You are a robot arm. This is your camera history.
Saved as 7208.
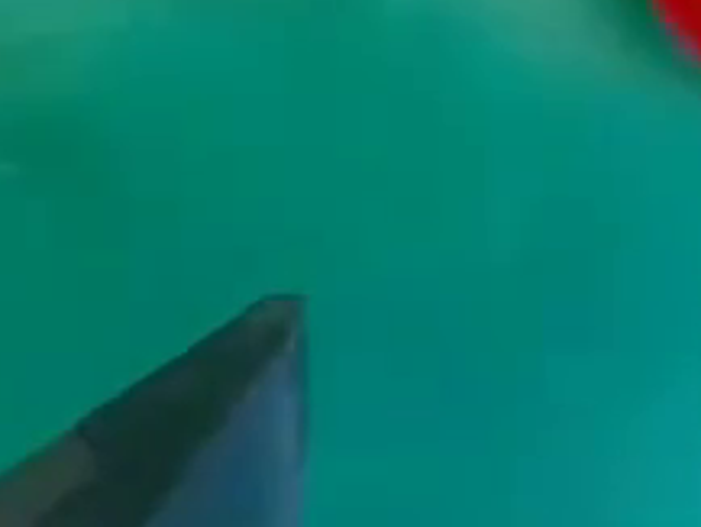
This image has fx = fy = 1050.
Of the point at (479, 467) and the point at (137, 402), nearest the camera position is the point at (137, 402).
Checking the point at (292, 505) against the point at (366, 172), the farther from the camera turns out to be the point at (366, 172).
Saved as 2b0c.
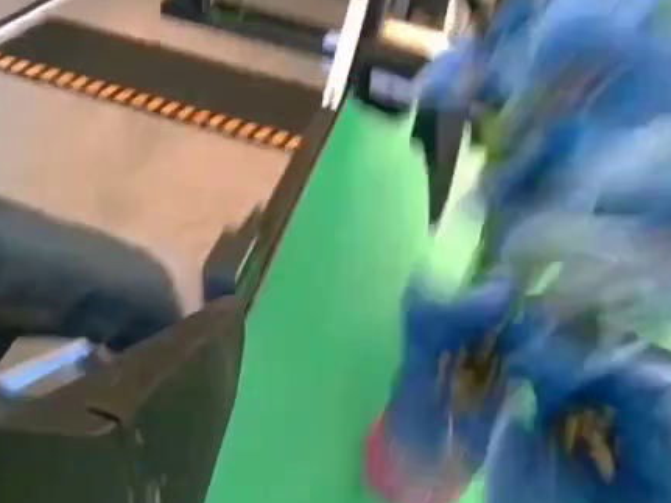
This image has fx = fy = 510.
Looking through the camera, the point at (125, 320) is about 68 centimeters away.
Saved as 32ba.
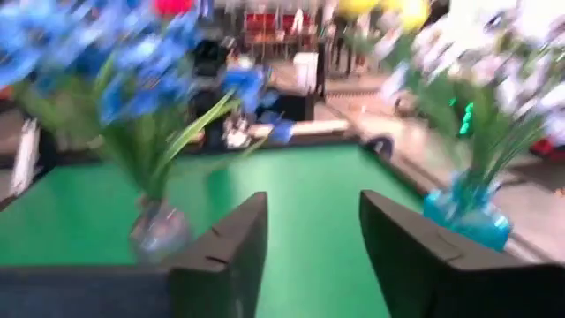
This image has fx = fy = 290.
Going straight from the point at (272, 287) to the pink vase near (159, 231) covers 16 centimeters.
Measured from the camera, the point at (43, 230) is 44 centimeters away.
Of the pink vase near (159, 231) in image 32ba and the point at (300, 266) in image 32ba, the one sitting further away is the point at (300, 266) in image 32ba.
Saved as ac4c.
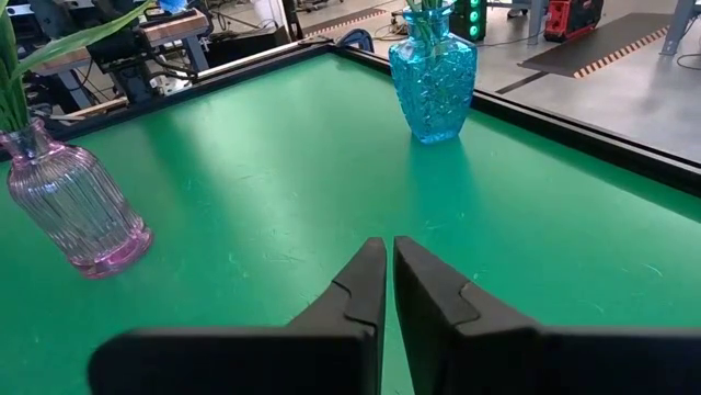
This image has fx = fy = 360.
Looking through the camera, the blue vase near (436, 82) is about 34 centimeters away.
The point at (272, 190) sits 37 centimeters from the camera.
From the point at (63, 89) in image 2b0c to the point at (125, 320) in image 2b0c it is 171 centimeters.
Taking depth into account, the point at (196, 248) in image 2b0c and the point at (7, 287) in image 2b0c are 92 centimeters apart.
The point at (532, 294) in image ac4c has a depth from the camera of 22 centimeters.
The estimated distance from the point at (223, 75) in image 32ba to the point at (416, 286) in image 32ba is 48 centimeters.
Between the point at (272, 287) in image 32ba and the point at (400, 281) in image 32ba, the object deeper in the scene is the point at (272, 287) in image 32ba.
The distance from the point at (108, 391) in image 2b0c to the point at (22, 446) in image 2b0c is 2 centimeters.
